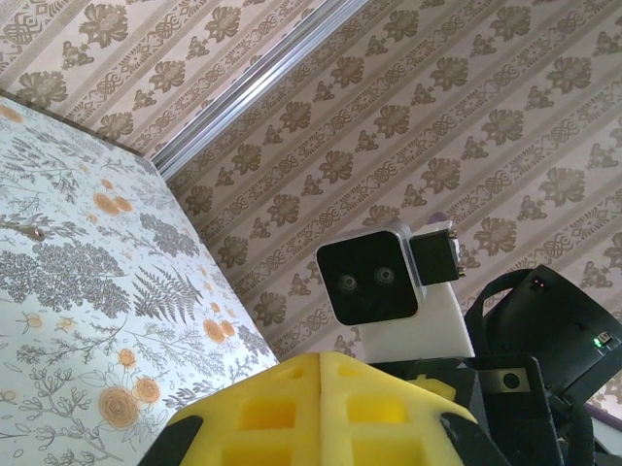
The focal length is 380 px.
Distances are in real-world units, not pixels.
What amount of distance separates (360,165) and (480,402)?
2.049 feet

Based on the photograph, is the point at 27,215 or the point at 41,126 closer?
the point at 27,215

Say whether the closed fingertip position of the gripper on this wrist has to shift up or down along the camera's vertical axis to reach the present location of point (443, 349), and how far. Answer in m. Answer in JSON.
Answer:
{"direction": "down", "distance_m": 0.019}

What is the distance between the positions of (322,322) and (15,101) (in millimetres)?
599

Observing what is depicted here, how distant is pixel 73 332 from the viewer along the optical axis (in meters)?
0.35

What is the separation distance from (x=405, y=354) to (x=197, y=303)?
0.45 meters

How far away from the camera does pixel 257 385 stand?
74 mm

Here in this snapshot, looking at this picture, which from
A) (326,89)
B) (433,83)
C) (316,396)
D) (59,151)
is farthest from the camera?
(326,89)

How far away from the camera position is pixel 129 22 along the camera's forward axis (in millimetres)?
559

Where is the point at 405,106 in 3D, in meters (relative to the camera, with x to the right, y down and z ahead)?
(0.173, -0.241, 0.715)

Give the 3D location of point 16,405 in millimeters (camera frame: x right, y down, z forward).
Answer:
(-215, 124, 271)

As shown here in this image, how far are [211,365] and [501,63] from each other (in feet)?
2.29

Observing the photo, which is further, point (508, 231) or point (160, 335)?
point (508, 231)

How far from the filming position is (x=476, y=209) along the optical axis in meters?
0.66

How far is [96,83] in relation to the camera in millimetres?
603

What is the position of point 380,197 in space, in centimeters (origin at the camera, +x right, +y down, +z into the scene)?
(12.3, -6.7, 70.6)

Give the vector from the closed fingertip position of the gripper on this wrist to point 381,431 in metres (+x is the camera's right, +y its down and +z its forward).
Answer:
(0.009, -0.003, -0.034)

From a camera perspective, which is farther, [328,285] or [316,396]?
[328,285]

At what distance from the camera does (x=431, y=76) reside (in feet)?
2.32

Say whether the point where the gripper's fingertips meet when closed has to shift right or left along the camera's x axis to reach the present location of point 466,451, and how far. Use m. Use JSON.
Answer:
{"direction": "right", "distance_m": 0.020}

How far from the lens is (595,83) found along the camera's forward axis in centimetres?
63.0

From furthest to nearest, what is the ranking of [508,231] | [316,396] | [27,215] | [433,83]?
1. [433,83]
2. [508,231]
3. [27,215]
4. [316,396]

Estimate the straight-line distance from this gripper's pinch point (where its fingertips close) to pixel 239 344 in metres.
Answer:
0.53

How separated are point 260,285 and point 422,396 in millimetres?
694

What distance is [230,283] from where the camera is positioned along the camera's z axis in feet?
2.52

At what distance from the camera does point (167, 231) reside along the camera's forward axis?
2.098 ft

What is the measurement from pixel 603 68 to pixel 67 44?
2.754ft
